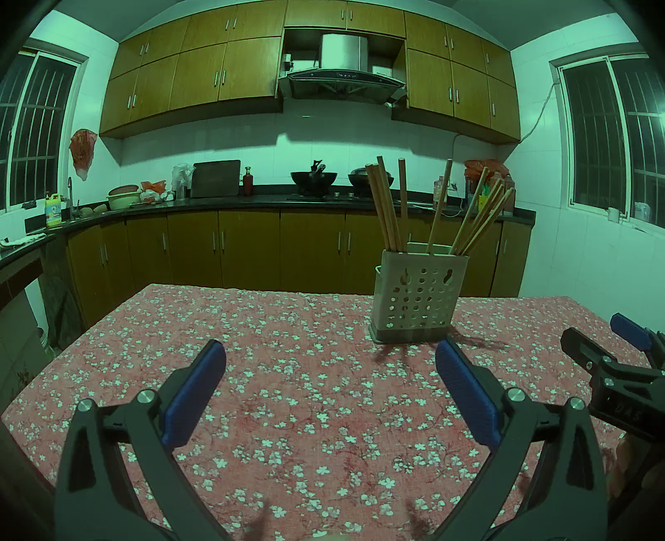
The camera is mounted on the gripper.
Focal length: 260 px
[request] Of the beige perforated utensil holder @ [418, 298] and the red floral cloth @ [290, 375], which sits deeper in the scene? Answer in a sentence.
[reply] The beige perforated utensil holder is more distant.
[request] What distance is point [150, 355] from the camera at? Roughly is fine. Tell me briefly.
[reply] Somewhere near 284mm.
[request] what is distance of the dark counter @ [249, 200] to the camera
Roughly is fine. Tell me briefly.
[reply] Around 1510mm.
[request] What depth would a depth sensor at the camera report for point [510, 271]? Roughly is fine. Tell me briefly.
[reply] Around 1691mm.
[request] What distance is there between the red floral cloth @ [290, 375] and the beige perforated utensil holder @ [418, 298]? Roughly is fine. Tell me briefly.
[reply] approx 208mm
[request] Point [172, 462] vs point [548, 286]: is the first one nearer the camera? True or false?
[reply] true
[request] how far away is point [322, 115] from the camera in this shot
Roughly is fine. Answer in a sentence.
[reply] I'd estimate 1776mm.
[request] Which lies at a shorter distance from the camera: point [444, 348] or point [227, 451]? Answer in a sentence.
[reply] It's point [444, 348].
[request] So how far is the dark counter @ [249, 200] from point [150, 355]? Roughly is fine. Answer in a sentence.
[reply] They're about 1376mm apart.
